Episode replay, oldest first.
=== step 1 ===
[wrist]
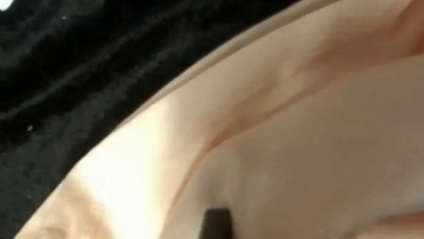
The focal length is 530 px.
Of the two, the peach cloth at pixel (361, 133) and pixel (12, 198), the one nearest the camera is the peach cloth at pixel (361, 133).
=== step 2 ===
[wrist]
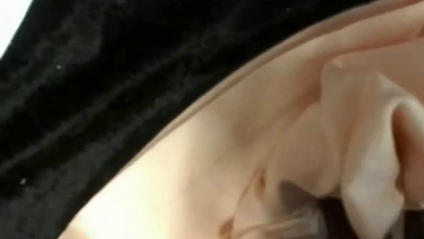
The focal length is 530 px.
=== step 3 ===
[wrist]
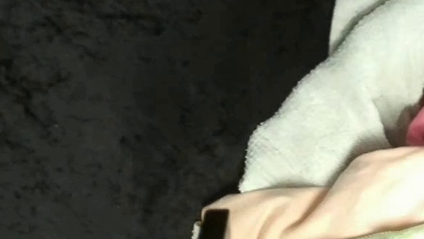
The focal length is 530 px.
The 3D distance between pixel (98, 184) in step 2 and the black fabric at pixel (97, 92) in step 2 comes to 3.7 centimetres.
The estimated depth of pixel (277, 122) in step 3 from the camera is 41.8 centimetres.
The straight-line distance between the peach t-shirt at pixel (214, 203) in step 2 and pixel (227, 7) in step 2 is 6.5 centimetres.
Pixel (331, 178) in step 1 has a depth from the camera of 14.7 centimetres.
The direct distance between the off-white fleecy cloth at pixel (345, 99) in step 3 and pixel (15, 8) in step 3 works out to 24.3 centimetres.
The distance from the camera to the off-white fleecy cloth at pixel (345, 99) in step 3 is 39.4 centimetres.
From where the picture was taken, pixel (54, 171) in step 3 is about 43.0 centimetres away.
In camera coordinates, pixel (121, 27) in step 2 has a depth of 17.8 centimetres.
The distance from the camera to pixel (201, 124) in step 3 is 42.6 centimetres.
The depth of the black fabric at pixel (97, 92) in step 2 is 18.8 centimetres.
